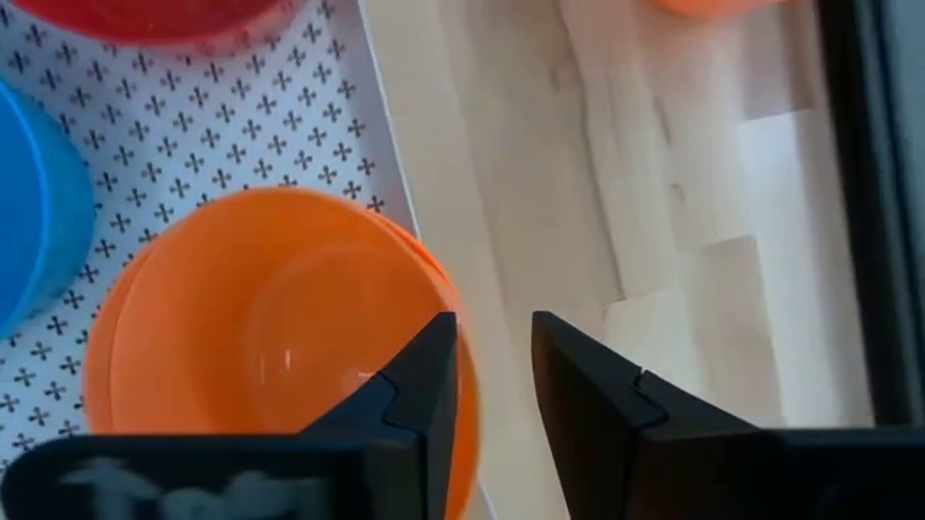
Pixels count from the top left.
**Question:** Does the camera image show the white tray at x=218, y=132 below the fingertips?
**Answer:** no

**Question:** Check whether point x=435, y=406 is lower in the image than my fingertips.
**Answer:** yes

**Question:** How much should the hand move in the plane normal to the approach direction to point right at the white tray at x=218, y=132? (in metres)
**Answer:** left by 0.105 metres / up by 0.038 metres

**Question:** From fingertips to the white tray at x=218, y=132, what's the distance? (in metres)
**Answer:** 0.145 metres

